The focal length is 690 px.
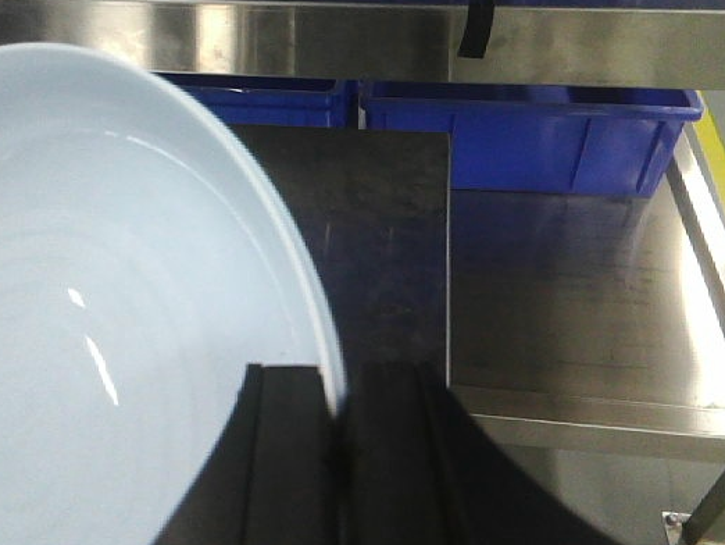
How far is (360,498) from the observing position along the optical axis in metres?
0.09

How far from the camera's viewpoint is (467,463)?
0.09m

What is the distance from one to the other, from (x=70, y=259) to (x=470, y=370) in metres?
0.74

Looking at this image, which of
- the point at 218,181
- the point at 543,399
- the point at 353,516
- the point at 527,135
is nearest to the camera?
the point at 353,516

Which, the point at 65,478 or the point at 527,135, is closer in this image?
the point at 65,478

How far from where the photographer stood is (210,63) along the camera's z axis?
489 millimetres

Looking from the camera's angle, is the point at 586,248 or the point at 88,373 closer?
the point at 88,373

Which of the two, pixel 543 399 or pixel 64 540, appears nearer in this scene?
pixel 64 540

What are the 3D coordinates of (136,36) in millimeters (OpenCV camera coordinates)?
(-159, -166, 477)

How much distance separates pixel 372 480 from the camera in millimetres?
90

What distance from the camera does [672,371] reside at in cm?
85.9

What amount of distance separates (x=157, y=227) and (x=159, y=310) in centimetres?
1.9

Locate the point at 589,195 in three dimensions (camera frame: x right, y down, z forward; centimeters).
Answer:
(35.1, -12.0, 109.2)

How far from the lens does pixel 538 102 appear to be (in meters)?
0.97

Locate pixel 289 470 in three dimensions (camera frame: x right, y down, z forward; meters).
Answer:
(-0.009, 0.025, 0.092)

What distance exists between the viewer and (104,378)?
159mm

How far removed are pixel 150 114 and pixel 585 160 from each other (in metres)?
0.98

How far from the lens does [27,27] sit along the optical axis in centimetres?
47.6

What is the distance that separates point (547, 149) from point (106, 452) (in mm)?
957

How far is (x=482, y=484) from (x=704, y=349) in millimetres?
893

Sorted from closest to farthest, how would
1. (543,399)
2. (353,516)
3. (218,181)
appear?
(353,516) → (218,181) → (543,399)

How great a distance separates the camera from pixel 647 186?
1.07 meters

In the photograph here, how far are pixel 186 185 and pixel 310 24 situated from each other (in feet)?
1.14
